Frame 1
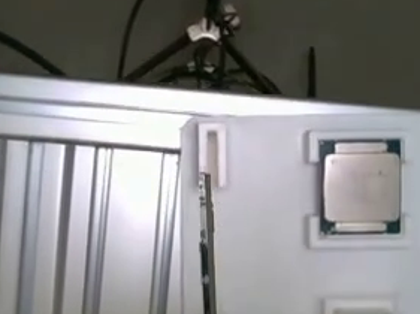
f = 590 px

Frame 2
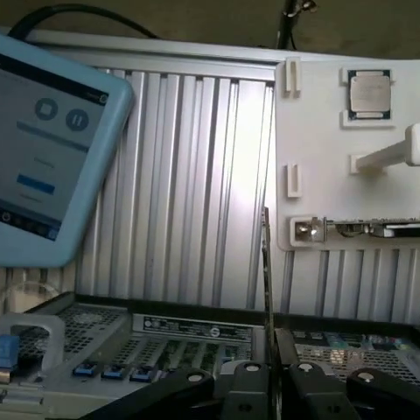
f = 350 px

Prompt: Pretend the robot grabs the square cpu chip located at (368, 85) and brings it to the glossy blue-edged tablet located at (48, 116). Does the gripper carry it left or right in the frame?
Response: left

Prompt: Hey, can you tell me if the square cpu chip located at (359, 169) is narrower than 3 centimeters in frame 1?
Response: Nope.

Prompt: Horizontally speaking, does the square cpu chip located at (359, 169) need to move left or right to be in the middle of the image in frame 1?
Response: left

